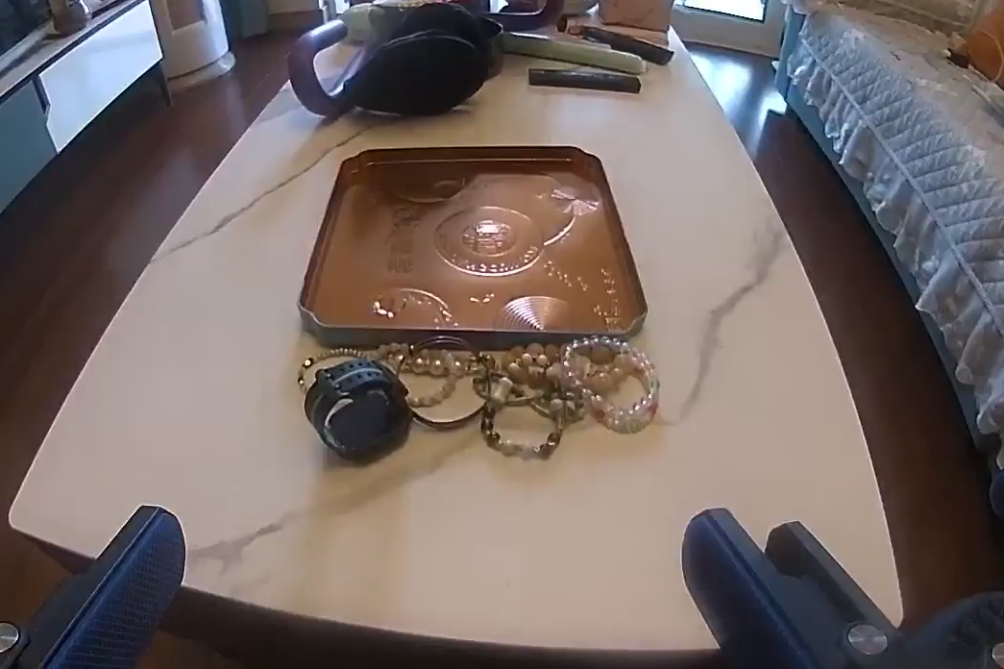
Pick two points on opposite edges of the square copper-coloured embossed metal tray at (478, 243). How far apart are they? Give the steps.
Actual span ≈ 26.6 cm
Edges: (313, 249), (628, 245)
Span in pixels = √((628 - 313)² + (249 - 245)²) = 315 px
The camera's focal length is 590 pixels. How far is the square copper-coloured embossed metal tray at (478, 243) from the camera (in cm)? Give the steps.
Depth = focal length · actual span / span in pixels = 590 · 26.6 / 315 = 49.8 cm
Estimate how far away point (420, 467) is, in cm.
35.1
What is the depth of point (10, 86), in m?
1.015
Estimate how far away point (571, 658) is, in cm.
27.2
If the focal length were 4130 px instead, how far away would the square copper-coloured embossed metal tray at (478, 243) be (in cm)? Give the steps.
Depth = focal length · actual span / span in pixels = 4130 · 26.6 / 315 = 348.8 cm
